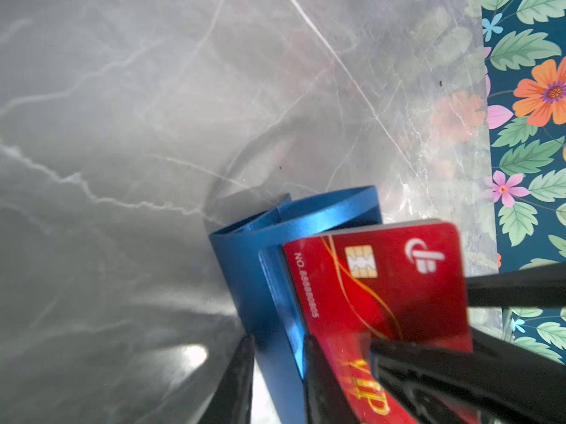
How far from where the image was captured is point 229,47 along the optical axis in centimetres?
9.5

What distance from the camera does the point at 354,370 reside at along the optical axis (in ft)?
0.287

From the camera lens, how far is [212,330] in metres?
0.090

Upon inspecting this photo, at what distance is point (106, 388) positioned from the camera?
0.070m

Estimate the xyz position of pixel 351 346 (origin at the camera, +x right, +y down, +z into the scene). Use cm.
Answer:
(2.5, 4.5, 8.5)

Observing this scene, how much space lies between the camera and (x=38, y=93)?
0.062 metres

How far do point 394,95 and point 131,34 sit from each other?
17.5 cm

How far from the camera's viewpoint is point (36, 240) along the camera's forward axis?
2.41 inches

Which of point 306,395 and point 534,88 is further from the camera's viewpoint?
point 534,88

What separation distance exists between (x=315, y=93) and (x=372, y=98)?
5.8 centimetres

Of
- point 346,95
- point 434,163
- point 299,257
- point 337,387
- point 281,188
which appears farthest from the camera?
point 434,163

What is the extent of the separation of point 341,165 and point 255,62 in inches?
2.72

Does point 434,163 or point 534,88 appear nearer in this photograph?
point 434,163

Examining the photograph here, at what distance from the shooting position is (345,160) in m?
0.143

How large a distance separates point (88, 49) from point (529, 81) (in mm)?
566

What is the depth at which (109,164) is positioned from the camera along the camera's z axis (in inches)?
2.80

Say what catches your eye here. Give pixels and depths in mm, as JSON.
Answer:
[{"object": "glossy red card", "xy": [376, 293], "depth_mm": 76}]

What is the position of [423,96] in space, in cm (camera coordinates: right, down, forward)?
(13.0, -9.9, 21.9)
